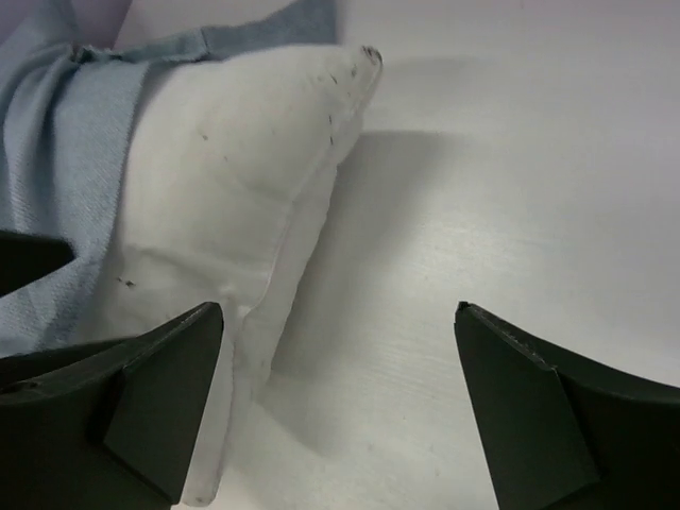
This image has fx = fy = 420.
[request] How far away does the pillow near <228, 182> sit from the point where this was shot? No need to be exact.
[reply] 11 in
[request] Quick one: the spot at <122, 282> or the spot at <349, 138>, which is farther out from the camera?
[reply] the spot at <349, 138>
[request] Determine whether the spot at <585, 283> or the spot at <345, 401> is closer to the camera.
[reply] the spot at <585, 283>
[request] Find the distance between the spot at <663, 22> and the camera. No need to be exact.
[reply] 12 in
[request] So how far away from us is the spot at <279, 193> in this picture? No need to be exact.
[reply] 11 in
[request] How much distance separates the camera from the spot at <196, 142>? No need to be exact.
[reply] 11 in
